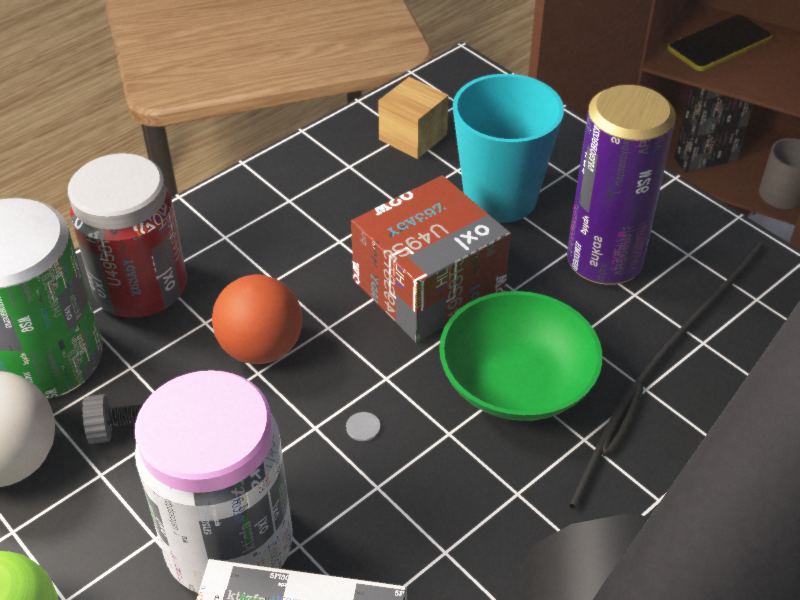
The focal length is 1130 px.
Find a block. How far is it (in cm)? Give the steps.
Position in the image: (413, 117)
Edges: (397, 148), (427, 86)
Size in pixels = √((427 - 397)² + (148 - 86)²) = 69 px
Real size ≈ 5.2 cm
Depth = focal length · real size / size in pixels = 1130 · 5.2 / 69 = 85.2 cm
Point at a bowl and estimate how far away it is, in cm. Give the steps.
Position in the image: (520, 355)
Edges: (440, 356), (601, 356)
Size in pixels = 601 - 440 = 161 px
Real size ≈ 9.9 cm
Depth = focal length · real size / size in pixels = 1130 · 9.9 / 161 = 69.5 cm
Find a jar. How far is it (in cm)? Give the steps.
Position in the image: (213, 474)
Edges: (146, 497), (282, 456)
Size in pixels = √((282 - 146)² + (497 - 456)²) = 142 px
Real size ≈ 7.0 cm
Depth = focal length · real size / size in pixels = 1130 · 7.0 / 142 = 55.7 cm
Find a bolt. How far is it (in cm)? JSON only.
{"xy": [105, 417], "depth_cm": 67.4}
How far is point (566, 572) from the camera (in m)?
0.482
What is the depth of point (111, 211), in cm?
68.5
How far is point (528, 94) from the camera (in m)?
0.803
